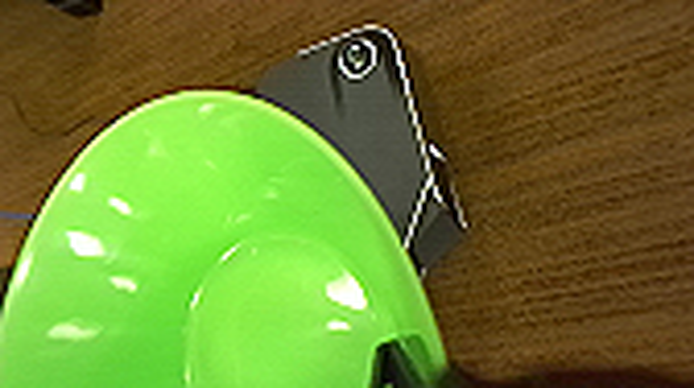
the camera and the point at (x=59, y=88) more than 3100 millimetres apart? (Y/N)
N.
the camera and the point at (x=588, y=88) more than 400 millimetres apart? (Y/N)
Y.
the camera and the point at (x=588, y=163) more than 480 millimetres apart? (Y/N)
Y.
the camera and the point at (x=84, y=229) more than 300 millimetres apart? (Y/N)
N.
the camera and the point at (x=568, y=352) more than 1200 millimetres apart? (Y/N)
N.
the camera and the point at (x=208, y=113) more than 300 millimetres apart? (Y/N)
N.
